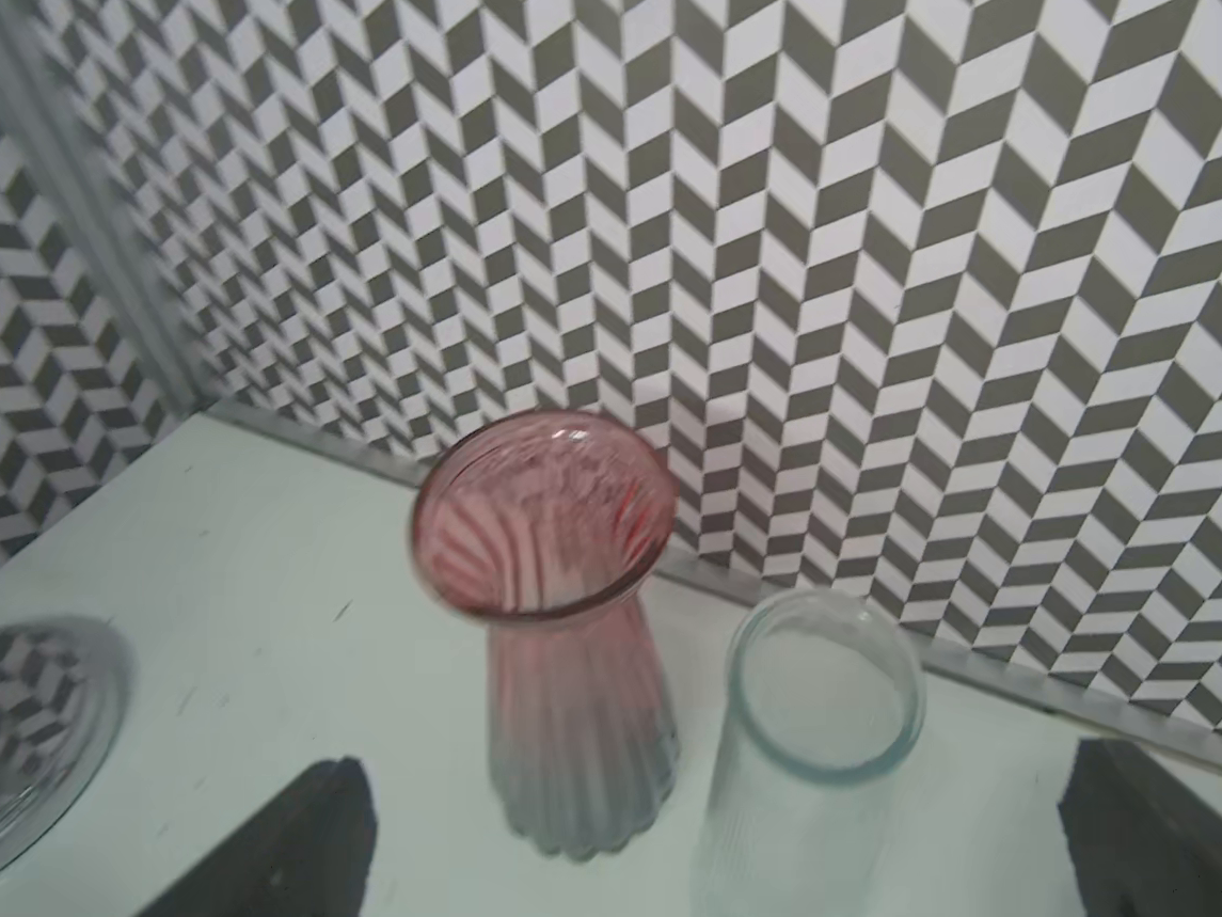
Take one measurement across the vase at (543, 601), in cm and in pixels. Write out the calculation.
Real size: about 21.8 cm
Edge pixels: (542, 411), (546, 852)
Size in the image = sqrt((546 - 542)^2 + (852 - 411)^2) = 441 px
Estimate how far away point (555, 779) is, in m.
0.323
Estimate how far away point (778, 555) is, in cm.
49.2
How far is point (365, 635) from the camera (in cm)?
46.7
